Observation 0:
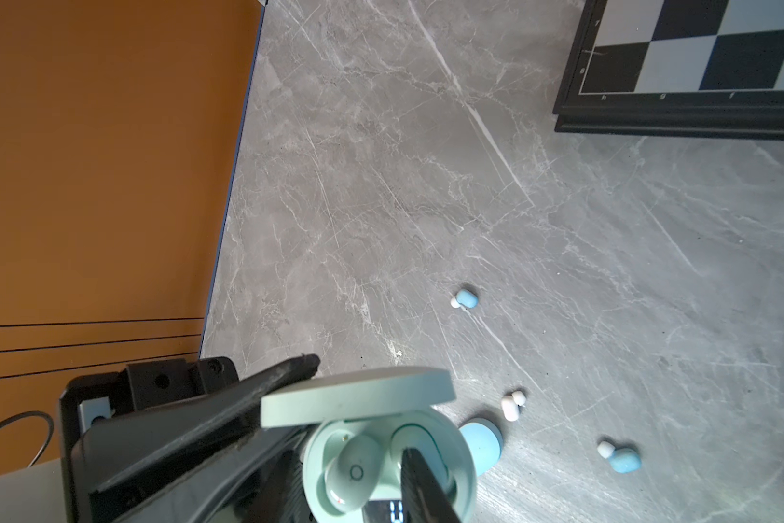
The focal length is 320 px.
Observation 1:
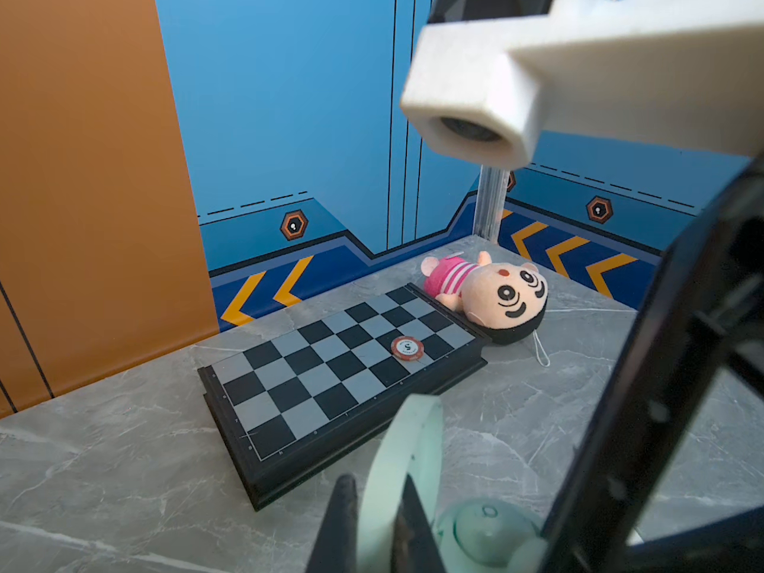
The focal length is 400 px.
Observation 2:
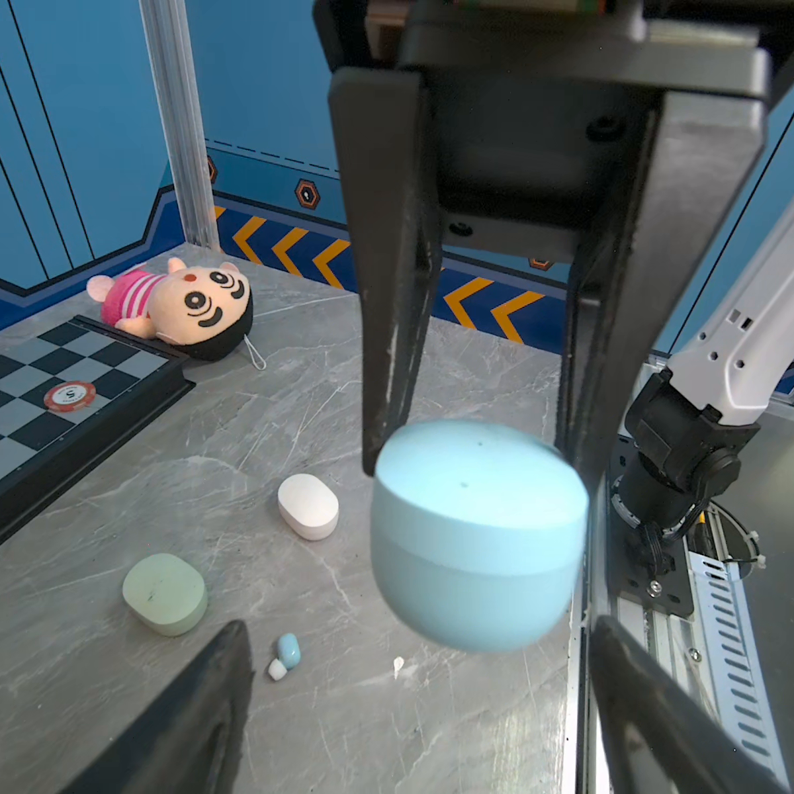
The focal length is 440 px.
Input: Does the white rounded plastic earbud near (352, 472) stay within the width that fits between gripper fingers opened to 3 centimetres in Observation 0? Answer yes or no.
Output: yes
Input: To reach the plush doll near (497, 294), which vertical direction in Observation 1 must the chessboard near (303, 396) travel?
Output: up
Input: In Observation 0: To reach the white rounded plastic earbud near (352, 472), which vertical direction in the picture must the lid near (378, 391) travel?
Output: down
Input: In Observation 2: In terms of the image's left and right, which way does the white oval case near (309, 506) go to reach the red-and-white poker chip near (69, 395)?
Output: left
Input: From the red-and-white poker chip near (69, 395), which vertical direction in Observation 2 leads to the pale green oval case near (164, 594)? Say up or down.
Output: down
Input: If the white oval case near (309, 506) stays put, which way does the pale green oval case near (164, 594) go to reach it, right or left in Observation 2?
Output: right
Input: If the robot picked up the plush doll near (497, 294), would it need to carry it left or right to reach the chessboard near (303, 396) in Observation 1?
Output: left
